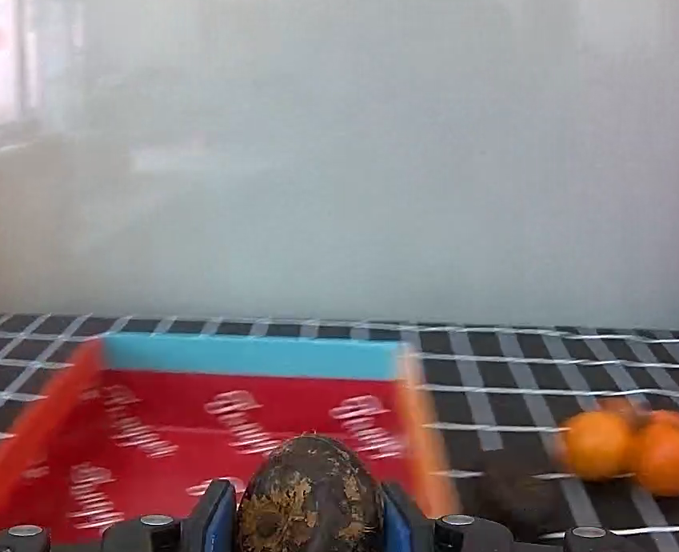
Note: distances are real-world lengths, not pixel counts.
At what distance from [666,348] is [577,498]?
241 mm

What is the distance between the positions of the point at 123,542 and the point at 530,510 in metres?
0.204

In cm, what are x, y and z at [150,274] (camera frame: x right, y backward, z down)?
(-16.9, -51.9, -0.4)

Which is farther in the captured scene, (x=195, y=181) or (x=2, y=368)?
(x=195, y=181)

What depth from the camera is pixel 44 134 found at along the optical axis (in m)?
0.483

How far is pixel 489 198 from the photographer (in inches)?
19.46

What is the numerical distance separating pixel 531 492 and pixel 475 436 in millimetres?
86

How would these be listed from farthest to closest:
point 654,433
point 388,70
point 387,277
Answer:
point 387,277, point 388,70, point 654,433

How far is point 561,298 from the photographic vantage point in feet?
1.690

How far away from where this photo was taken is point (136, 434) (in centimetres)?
31.2

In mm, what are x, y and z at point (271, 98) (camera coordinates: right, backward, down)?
(-54, -475, -146)

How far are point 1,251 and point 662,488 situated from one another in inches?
22.54

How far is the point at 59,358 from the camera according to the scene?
405 millimetres

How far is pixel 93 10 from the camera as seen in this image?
45.2cm

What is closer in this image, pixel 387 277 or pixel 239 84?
pixel 239 84

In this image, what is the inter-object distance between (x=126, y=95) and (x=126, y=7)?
7.9 centimetres

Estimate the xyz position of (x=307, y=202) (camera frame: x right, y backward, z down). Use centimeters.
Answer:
(-2.6, -49.9, -6.2)

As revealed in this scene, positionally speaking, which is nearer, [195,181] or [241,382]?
[241,382]

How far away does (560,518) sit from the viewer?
0.263 m

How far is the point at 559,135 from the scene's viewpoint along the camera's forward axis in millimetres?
476

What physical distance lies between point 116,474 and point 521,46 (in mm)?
434

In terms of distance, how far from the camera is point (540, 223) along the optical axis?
498mm

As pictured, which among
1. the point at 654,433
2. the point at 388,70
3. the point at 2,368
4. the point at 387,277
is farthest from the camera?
the point at 387,277
